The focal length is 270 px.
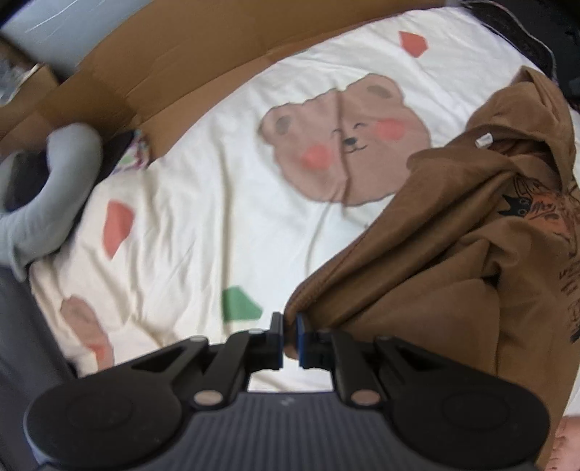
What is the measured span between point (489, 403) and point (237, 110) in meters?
0.457

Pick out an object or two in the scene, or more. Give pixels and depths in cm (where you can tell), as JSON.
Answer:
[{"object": "cream bear-print bedcover", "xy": [203, 202], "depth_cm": 35.6}, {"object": "brown cotton printed T-shirt", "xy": [452, 261]}]

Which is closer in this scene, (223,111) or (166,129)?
(223,111)

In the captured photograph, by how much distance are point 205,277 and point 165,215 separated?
119mm

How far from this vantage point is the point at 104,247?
33.5cm

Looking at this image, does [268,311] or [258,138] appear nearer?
[268,311]

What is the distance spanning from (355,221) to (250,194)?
14.1 cm

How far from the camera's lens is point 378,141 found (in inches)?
12.53

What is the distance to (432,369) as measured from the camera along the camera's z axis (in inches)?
2.88

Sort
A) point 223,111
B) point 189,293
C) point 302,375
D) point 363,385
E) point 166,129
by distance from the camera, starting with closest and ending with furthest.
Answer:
point 363,385
point 302,375
point 189,293
point 223,111
point 166,129

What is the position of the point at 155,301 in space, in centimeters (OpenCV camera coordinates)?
(-18.9, 6.0, 34.1)

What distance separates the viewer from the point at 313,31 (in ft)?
1.266

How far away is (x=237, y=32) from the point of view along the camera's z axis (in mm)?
361

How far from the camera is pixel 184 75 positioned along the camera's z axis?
0.420 m

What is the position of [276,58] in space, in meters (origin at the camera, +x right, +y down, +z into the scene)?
(-0.026, -0.400, 0.426)

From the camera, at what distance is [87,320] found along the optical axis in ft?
1.118

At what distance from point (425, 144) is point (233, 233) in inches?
11.14

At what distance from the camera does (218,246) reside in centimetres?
34.0
